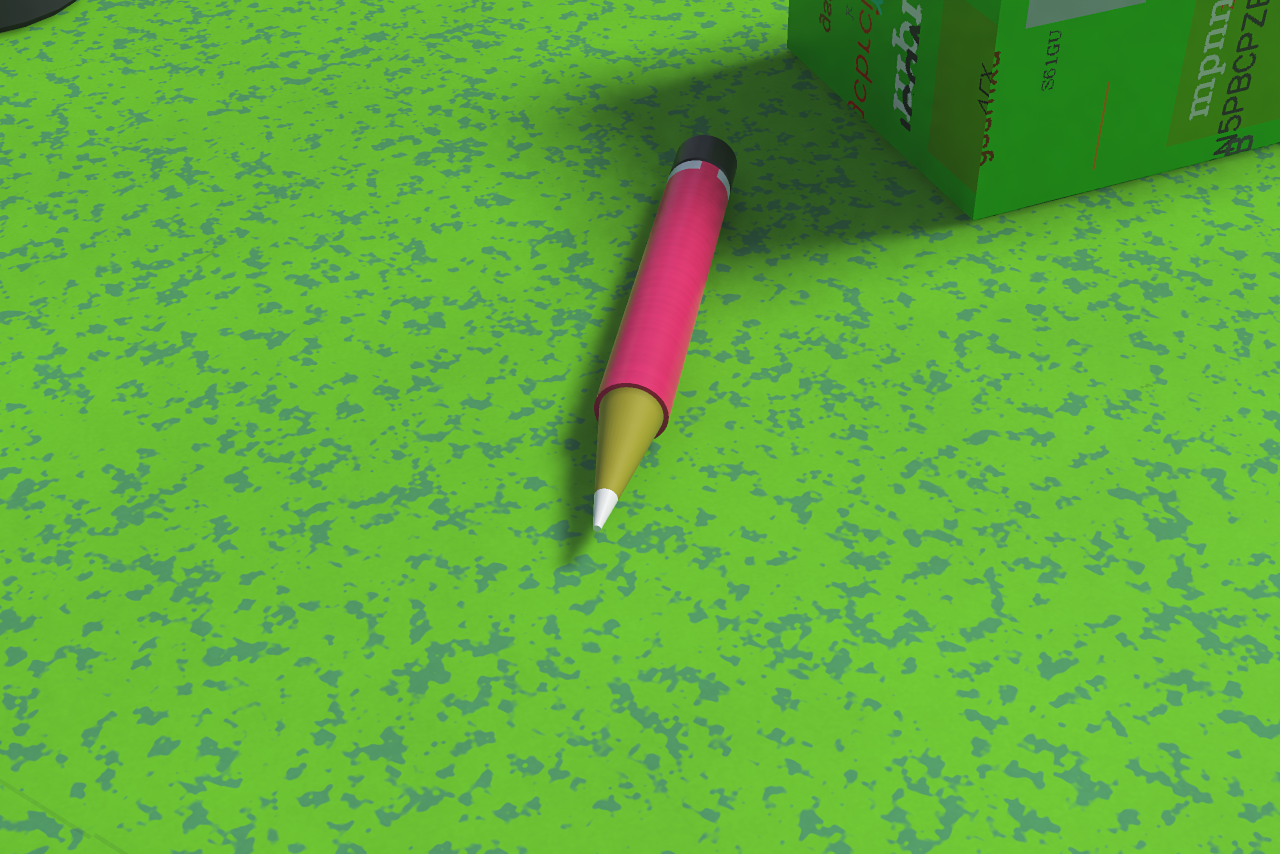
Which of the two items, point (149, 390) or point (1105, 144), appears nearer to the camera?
point (149, 390)

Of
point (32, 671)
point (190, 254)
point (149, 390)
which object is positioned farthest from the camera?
point (190, 254)

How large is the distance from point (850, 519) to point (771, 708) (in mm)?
38

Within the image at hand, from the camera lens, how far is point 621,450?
9.60 inches

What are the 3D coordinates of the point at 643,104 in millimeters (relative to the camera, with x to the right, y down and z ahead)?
(1, -64, 340)

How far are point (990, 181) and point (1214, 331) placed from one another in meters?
0.047

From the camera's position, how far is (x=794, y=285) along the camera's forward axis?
290mm

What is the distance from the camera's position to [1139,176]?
0.314 meters

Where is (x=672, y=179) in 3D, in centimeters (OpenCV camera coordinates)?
(0.6, -4.3, 29.9)

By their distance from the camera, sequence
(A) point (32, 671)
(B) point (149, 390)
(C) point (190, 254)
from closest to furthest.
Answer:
1. (A) point (32, 671)
2. (B) point (149, 390)
3. (C) point (190, 254)

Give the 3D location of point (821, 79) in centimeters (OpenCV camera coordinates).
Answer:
(3.7, -7.0, 34.5)

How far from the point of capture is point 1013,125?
0.294m

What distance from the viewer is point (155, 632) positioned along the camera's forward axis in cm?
22.9

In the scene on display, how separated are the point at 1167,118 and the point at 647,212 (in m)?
0.095

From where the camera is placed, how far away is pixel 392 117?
1.106 feet

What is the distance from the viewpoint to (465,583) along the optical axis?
0.772ft

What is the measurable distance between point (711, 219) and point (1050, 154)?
0.063 m

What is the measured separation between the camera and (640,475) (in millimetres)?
252

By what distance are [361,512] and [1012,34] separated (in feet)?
0.435

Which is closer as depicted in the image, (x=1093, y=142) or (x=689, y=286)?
(x=689, y=286)

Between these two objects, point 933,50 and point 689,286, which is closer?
point 689,286

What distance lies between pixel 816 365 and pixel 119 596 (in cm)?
11.2

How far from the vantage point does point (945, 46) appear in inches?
11.69
